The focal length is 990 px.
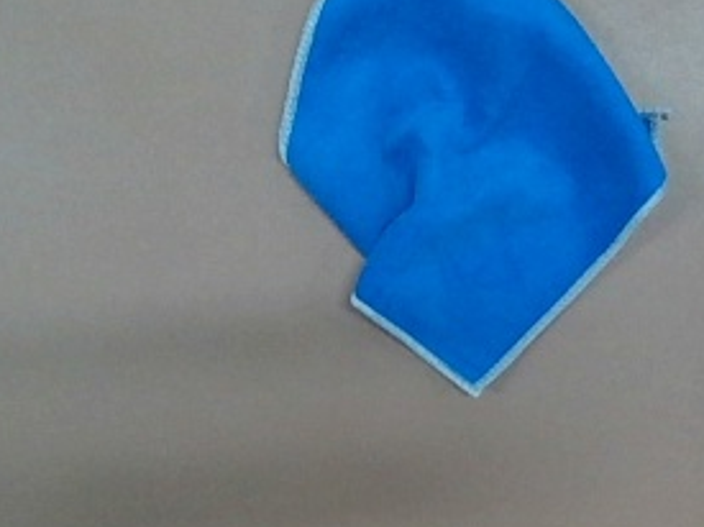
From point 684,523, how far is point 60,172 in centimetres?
44.2

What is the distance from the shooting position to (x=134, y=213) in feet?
2.081

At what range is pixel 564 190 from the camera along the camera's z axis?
0.586m

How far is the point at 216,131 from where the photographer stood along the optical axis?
0.622 metres

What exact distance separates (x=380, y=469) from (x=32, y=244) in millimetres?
254

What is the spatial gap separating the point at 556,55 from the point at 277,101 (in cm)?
16.7

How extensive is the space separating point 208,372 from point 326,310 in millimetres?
84

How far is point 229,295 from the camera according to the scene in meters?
0.630

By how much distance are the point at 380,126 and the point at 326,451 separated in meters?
0.204

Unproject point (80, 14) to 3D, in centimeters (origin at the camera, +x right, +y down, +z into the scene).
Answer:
(-15.5, -14.4, 62.8)

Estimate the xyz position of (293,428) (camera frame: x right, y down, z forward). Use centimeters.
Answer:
(-3.6, 10.5, 63.1)

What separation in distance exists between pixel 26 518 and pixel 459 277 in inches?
12.69

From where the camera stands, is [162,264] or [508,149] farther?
[162,264]

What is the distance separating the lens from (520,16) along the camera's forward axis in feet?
1.891

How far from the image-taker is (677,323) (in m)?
0.585

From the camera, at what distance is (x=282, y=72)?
61.2cm

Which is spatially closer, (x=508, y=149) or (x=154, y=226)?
(x=508, y=149)

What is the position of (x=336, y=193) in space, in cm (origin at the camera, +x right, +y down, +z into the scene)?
(-0.7, -4.1, 60.9)

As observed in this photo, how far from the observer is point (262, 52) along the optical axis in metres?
0.613

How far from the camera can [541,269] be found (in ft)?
1.942
